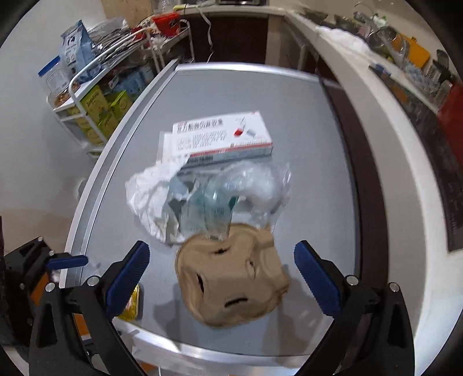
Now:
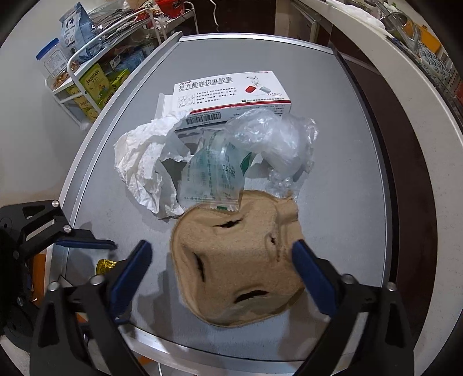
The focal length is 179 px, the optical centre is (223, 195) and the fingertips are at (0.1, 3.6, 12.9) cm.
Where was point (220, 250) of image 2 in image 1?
[213, 269]
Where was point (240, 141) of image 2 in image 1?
[227, 189]
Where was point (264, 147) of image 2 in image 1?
[246, 192]
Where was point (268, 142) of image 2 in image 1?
[249, 189]
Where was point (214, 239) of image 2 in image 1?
[209, 260]
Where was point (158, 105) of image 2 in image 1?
[159, 144]
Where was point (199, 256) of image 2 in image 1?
[198, 273]
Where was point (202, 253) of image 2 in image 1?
[201, 272]
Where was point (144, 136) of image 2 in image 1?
[153, 180]
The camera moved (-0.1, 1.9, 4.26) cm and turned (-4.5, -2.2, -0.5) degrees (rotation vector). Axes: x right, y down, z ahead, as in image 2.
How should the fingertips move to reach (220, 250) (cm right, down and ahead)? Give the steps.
In image 1: (213, 269)
Lens distortion: small
Without the rotation = (213, 269) rotated by (4.5, 2.2, 0.5) degrees = (220, 253)
Parallax in y = 253 - 250 = 3 px, too small to triangulate
Depth ≈ 12.2 cm
Right of the camera = (x - centre x) · depth / focal length = (220 - 223) · 12.2 / 179 = -0.2 cm
Down from the camera = (y - centre y) · depth / focal length = (250 - 195) · 12.2 / 179 = 3.7 cm
Offset = (right, down, depth) - fingertips = (-0.2, 3.7, 12.2) - (0.1, 3.6, 12.9) = (-0.3, 0.1, -0.7) cm
Is that point where the fingertips would close? yes
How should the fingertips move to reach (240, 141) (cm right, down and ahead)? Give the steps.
In image 1: (227, 189)
Lens distortion: small
Without the rotation = (227, 189) rotated by (4.5, 2.2, 0.5) degrees = (234, 175)
Parallax in y = 175 - 141 = 34 px
Pixels from centre = 175 - 195 = -20 px
Depth = (focal length · move down - pixels from centre · move ahead) / parallax = (179 · 1.9 - (-20) · 4.26) / 34 = (340.1 - (-85.2)) / 34 = 425.3 / 34 = 12.5 cm
Right of the camera = (x - centre x) · depth / focal length = (240 - 223) · 12.5 / 179 = 1.2 cm
Down from the camera = (y - centre y) · depth / focal length = (141 - 195) · 12.5 / 179 = -3.8 cm
Offset = (right, down, depth) - fingertips = (1.2, -3.8, 12.5) - (0.1, 3.6, 12.9) = (1.1, -7.4, -0.4) cm
Is that point where the fingertips would close? no
